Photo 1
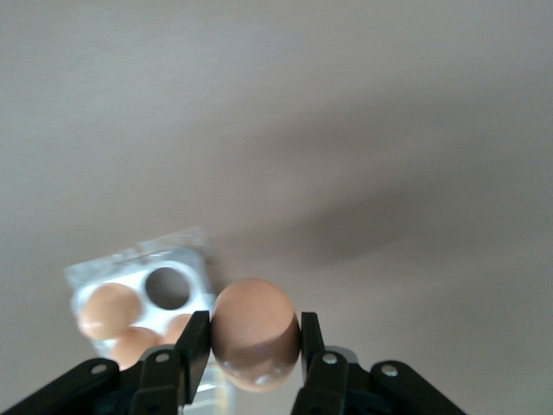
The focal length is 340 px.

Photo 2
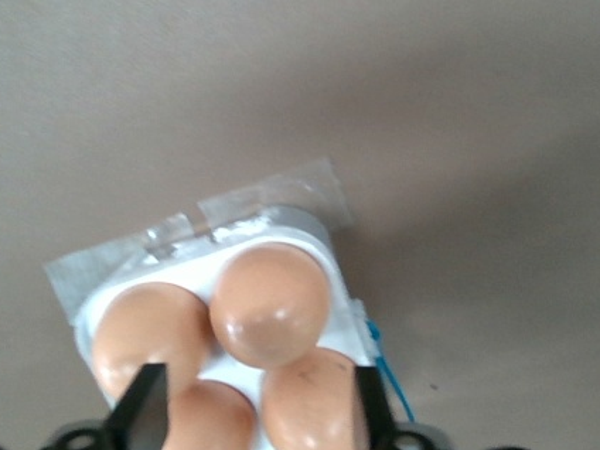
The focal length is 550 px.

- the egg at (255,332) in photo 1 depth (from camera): 14.0 cm
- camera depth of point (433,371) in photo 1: 33.4 cm
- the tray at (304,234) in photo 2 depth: 19.9 cm
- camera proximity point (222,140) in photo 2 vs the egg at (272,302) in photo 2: the egg at (272,302) in photo 2
